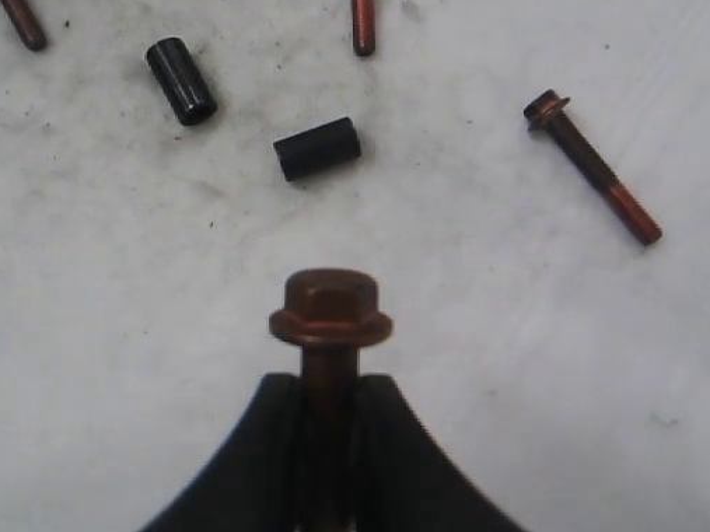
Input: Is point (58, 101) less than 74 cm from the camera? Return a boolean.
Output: True
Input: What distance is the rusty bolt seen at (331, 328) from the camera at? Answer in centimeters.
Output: 11.0 cm.
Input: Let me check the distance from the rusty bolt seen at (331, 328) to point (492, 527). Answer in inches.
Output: 1.7 in.
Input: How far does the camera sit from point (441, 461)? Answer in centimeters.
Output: 9.0 cm.
